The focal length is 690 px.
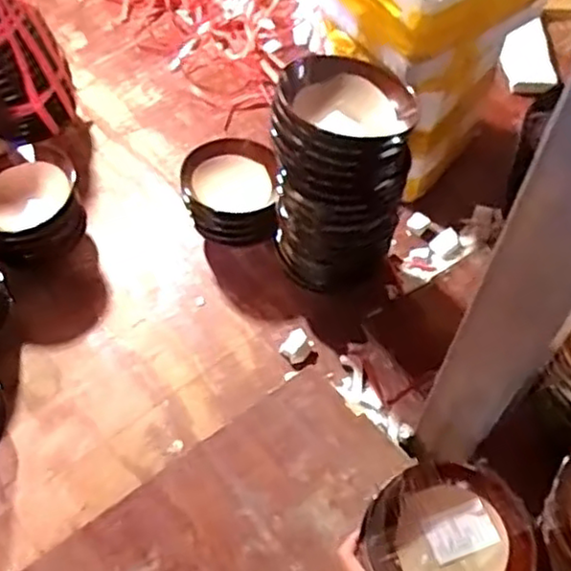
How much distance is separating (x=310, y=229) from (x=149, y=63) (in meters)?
0.64

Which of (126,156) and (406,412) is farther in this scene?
(126,156)

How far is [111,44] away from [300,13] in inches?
14.98

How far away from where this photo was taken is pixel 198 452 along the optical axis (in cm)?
89.2

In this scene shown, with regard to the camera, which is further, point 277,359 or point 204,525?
point 277,359

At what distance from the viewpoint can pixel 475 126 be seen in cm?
118.5

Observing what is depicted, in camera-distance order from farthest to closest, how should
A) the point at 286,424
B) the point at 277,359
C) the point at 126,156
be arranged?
the point at 126,156
the point at 277,359
the point at 286,424

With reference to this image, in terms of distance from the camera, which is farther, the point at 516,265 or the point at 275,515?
the point at 275,515

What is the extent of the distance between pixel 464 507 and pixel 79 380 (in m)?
0.56

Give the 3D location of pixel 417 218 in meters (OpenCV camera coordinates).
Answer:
(0.209, -0.106, 1.134)

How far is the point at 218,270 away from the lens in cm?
109.7

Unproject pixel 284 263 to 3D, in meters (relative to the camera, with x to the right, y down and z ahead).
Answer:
(-0.004, -0.033, 1.068)

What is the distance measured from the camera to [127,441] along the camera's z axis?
94.7 centimetres

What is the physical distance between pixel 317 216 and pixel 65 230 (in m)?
0.38

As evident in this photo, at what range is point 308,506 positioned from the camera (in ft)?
2.79

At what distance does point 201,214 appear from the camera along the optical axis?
3.414ft

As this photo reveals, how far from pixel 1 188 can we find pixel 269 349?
0.48 metres

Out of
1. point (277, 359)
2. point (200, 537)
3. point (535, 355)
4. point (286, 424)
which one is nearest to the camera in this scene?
point (535, 355)

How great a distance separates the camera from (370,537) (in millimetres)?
711

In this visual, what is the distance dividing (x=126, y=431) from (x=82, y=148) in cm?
54.4

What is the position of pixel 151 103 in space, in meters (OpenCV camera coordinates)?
(-0.255, -0.343, 1.312)

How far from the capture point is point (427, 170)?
3.702 feet

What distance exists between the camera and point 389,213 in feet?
2.93
